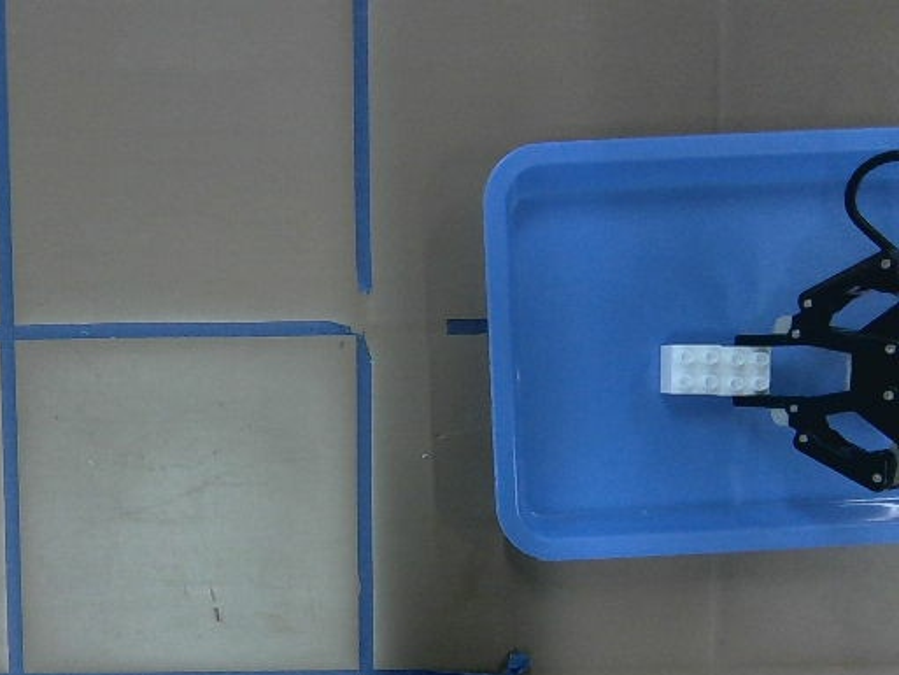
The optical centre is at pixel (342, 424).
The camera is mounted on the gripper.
Where would the bar be in the camera's coordinate system (x right, y down, z forward)? Give x, y, z in centimetres.

(24.2, -3.6, 52.7)

